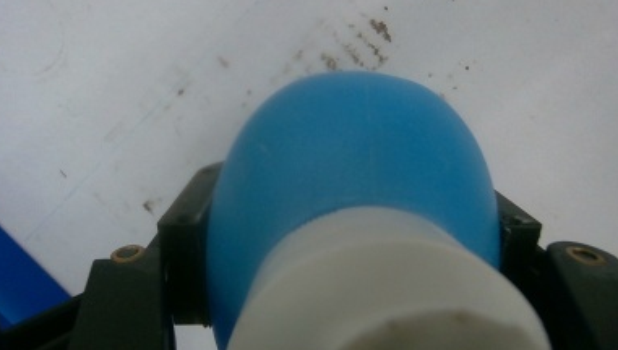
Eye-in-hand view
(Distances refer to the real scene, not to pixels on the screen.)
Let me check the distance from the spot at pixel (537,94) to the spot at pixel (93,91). About 27.1 centimeters, straight-line.
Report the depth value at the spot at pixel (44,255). That's 22.7 centimeters.
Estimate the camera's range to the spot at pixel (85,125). Approximately 21.4 centimeters.
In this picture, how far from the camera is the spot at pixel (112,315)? Around 6.4 centimeters.
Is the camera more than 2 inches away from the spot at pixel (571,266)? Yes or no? Yes
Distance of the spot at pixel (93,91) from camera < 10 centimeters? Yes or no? No
